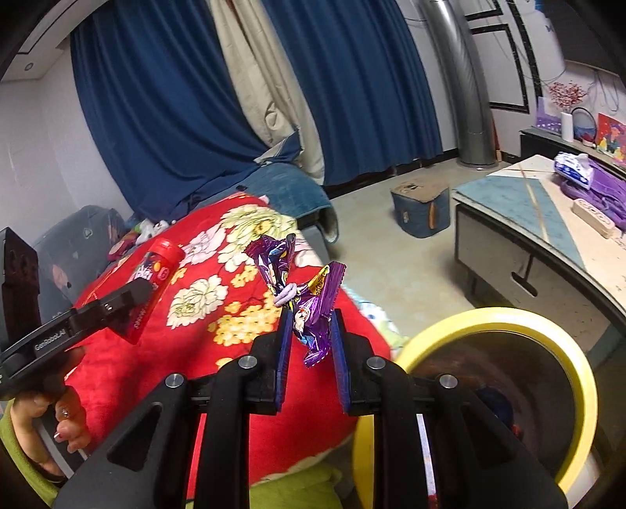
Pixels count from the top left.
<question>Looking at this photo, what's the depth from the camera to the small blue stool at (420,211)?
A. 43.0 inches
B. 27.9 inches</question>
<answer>A. 43.0 inches</answer>
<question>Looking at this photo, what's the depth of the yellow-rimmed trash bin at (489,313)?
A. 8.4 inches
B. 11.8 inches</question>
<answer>A. 8.4 inches</answer>
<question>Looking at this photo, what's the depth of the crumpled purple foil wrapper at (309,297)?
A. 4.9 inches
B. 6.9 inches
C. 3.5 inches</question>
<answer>A. 4.9 inches</answer>
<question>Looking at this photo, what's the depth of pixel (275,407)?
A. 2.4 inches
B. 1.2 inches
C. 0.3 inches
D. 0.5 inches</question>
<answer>A. 2.4 inches</answer>
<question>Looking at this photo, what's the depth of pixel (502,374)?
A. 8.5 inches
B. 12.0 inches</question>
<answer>A. 8.5 inches</answer>
